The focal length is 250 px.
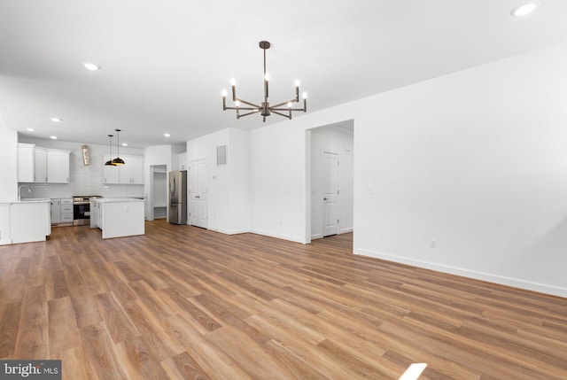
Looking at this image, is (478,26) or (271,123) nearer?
(478,26)

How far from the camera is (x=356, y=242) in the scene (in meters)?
4.57

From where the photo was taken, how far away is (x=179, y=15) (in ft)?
7.64

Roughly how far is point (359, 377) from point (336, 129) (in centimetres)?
572

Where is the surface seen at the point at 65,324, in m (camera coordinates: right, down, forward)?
(-1.90, 1.17, 2.20)

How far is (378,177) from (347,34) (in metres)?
2.38

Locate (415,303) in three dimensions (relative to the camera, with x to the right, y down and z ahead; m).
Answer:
(1.36, 1.17, 2.62)

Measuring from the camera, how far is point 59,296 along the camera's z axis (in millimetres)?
2795

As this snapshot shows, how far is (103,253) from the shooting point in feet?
15.4

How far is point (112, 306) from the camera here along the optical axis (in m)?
2.54

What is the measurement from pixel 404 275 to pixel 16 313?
435 centimetres

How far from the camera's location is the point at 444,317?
7.65 feet

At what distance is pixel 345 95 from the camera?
4.35 m

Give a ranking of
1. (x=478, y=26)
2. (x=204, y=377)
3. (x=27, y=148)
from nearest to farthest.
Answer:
(x=204, y=377) → (x=478, y=26) → (x=27, y=148)

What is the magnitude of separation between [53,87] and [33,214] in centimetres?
348

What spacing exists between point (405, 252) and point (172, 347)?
3469mm

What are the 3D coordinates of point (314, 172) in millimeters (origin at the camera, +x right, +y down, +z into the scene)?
(755, -425, 6066)

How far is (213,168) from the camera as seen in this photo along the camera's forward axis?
7.27 metres

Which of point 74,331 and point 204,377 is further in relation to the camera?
point 74,331

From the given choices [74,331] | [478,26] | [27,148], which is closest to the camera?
[74,331]

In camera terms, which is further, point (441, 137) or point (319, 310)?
point (441, 137)

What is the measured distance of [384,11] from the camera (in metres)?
2.31

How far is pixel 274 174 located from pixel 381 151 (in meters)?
2.76
